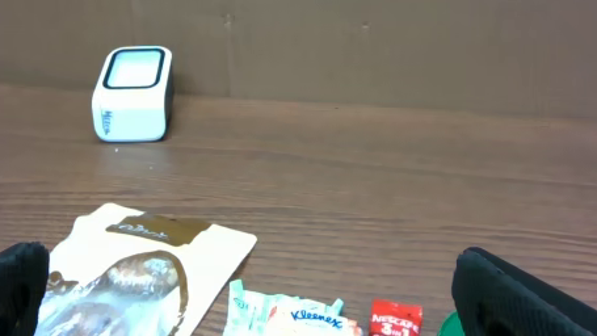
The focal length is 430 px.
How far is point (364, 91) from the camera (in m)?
0.605
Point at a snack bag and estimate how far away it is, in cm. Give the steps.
Location: (396, 316)
Endpoints: (370, 323), (419, 329)
Size in the image = sqrt((419 - 370)^2 + (329 - 323)^2) = 49 px
True size: about 3.1 cm
Distance = focal length * true size / size in the image = 430 * 3.1 / 49 = 27.2 cm
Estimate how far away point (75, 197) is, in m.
0.429
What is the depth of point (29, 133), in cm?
56.0
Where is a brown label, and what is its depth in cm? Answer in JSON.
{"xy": [158, 229], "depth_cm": 37.9}
